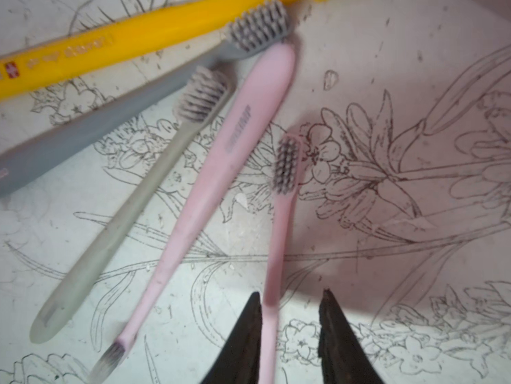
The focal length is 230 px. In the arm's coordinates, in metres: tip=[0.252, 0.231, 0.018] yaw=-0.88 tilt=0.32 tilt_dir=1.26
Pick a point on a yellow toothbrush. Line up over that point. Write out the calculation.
Yellow toothbrush: pixel (28, 70)
Where the gripper would land: (296, 287)
Gap right in the image ~ -0.109 m
Gap up in the image ~ 0.088 m
Image right, in the arm's axes = (cos(yaw), sin(yaw)) = (cos(-0.88), sin(-0.88)) = (0.637, -0.771)
Image up, in the arm's axes = (-sin(yaw), cos(yaw)) = (0.771, 0.637)
Move = gap right * image right + gap up * image up = -0.109 * (0.637, -0.771) + 0.088 * (0.771, 0.637) = (-0.002, 0.140) m
Goal = tip + move = (0.252, 0.231) + (-0.002, 0.140) = (0.250, 0.371) m
Length of the move = sqrt((-0.002)**2 + 0.140**2) = 0.140 m
Lined up before moving (within 0.02 m)? 0.140 >= 0.02, so no
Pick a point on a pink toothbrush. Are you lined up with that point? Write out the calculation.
Pink toothbrush: pixel (263, 90)
Where the gripper would land: (296, 287)
Gap right in the image ~ -0.012 m
Gap up in the image ~ 0.080 m
Image right, in the arm's axes = (cos(yaw), sin(yaw)) = (cos(-0.88), sin(-0.88)) = (0.637, -0.771)
Image up, in the arm's axes = (-sin(yaw), cos(yaw)) = (0.771, 0.637)
Move = gap right * image right + gap up * image up = -0.012 * (0.637, -0.771) + 0.080 * (0.771, 0.637) = (0.054, 0.060) m
Goal = tip + move = (0.252, 0.231) + (0.054, 0.060) = (0.306, 0.291) m
Length of the move = sqrt(0.054**2 + 0.060**2) = 0.081 m
Lined up (within 0.02 m)? 0.081 >= 0.02, so no
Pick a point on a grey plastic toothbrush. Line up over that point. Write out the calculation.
Grey plastic toothbrush: pixel (208, 90)
Where the gripper would land: (296, 287)
Gap right in the image ~ -0.032 m
Gap up in the image ~ 0.080 m
Image right, in the arm's axes = (cos(yaw), sin(yaw)) = (cos(-0.88), sin(-0.88)) = (0.637, -0.771)
Image up, in the arm's axes = (-sin(yaw), cos(yaw)) = (0.771, 0.637)
Move = gap right * image right + gap up * image up = -0.032 * (0.637, -0.771) + 0.080 * (0.771, 0.637) = (0.041, 0.076) m
Goal = tip + move = (0.252, 0.231) + (0.041, 0.076) = (0.293, 0.307) m
Length of the move = sqrt(0.041**2 + 0.076**2) = 0.086 m
Lined up before moving (within 0.02 m)? 0.086 >= 0.02, so no
